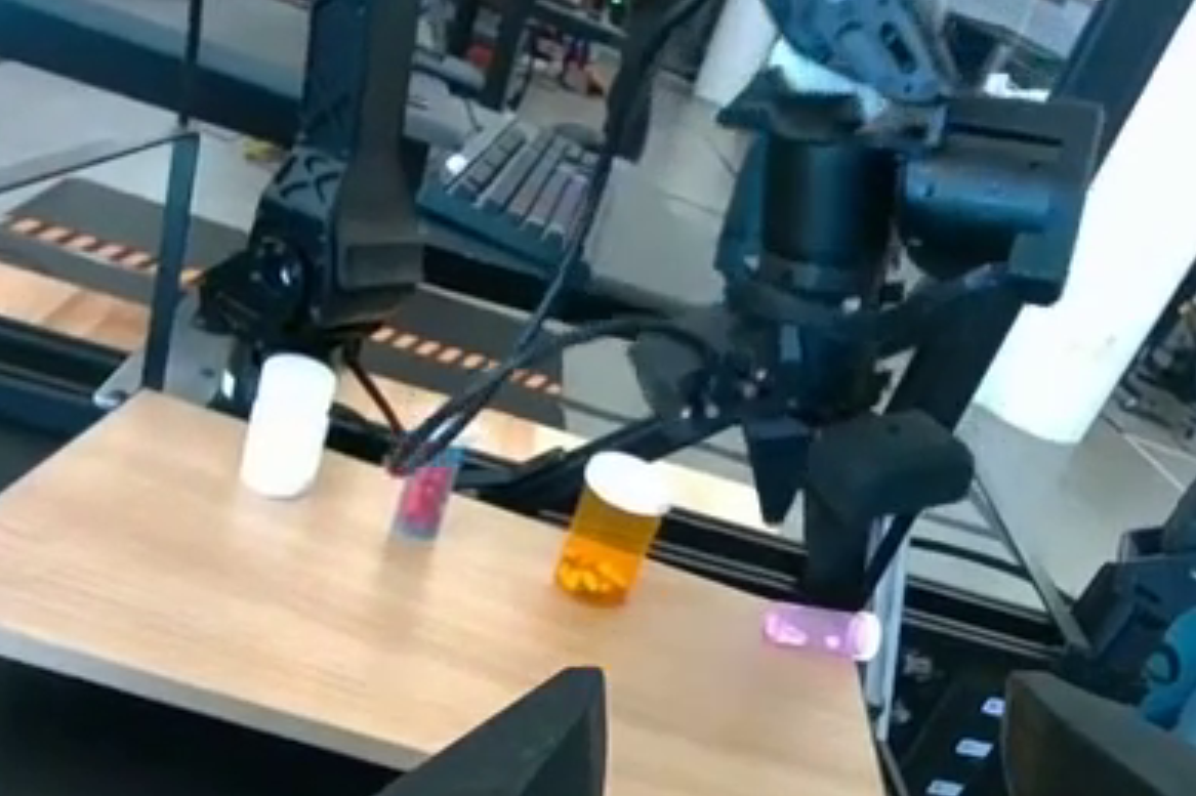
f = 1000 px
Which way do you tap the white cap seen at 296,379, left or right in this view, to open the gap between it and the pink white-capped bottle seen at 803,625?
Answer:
Left.
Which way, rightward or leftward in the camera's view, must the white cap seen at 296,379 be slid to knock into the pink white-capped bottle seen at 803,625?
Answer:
Rightward.
